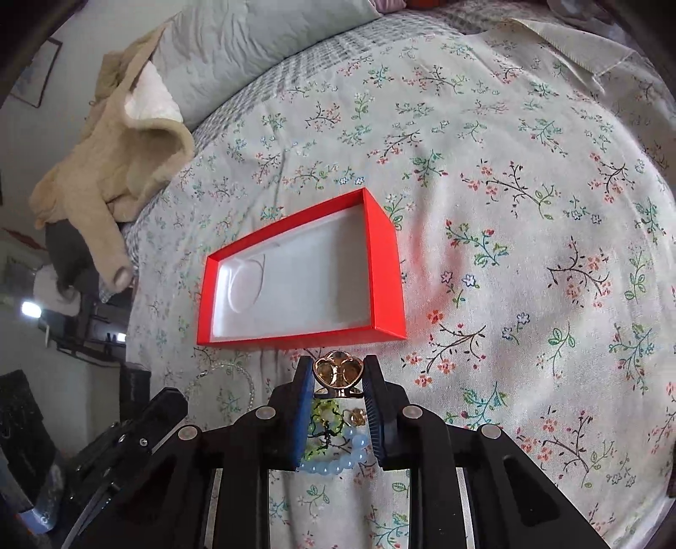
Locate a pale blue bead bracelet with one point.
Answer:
(352,455)

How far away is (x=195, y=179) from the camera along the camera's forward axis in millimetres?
414

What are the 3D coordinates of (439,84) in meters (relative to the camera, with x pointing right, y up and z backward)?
(0.123, 0.262, -0.223)

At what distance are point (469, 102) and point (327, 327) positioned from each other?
292 millimetres

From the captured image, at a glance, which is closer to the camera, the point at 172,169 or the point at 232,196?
the point at 232,196

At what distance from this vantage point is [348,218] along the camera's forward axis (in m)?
0.176

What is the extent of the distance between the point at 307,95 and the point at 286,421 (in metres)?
0.405

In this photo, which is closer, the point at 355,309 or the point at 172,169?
the point at 355,309

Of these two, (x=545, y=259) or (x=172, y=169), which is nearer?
(x=545, y=259)

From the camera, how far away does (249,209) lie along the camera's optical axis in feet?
1.051

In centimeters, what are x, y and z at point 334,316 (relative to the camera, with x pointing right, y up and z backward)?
(-0.3, -1.2, -16.9)

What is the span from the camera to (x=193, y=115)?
1.686ft

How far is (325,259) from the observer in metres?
0.185

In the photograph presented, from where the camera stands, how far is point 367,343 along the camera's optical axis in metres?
0.188

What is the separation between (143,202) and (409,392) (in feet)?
2.728

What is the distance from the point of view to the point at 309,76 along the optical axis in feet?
1.004

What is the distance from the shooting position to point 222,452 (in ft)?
0.208

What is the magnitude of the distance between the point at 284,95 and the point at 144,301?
0.491 metres

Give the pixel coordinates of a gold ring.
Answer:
(338, 371)
